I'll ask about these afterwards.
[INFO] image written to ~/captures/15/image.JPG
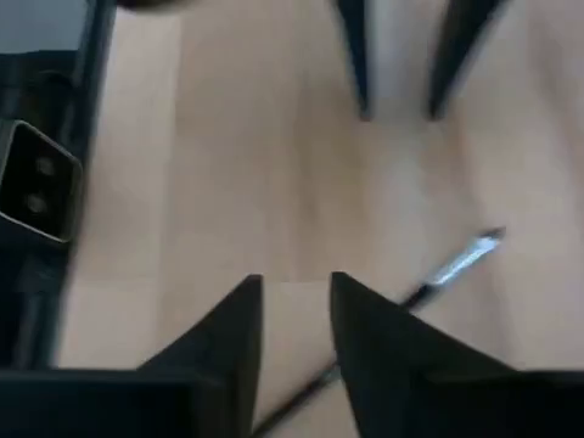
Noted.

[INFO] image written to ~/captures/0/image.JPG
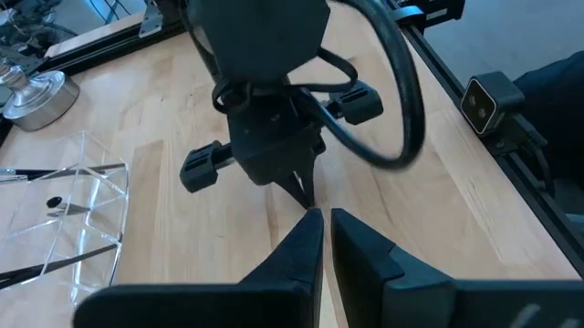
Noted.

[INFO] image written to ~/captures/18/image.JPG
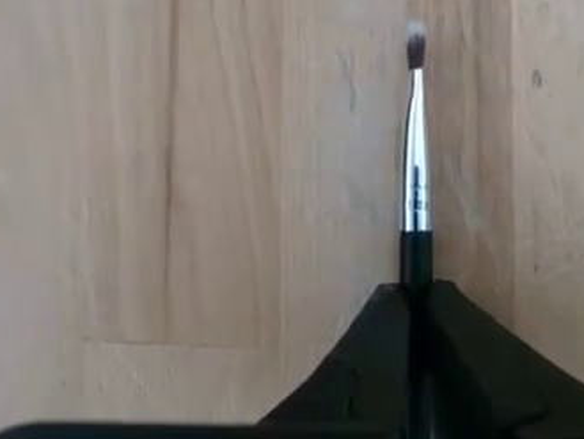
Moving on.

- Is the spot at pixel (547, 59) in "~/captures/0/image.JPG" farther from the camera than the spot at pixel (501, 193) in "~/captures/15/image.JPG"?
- Yes
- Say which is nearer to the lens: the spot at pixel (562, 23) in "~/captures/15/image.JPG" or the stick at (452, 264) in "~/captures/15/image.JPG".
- The stick at (452, 264) in "~/captures/15/image.JPG"
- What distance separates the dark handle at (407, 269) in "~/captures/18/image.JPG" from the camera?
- 71 mm
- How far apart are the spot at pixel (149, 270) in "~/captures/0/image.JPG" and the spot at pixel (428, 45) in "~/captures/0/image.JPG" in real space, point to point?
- 440 mm
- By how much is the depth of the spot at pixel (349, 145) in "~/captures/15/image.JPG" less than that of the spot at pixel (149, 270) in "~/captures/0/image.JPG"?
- 124 mm
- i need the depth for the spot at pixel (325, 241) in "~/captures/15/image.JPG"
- 175 mm
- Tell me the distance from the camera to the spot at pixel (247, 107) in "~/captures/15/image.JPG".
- 201 mm
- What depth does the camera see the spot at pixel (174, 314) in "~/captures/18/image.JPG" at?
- 80 mm
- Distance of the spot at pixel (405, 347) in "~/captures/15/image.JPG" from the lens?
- 68 mm
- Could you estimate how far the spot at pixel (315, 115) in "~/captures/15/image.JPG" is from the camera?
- 197 mm
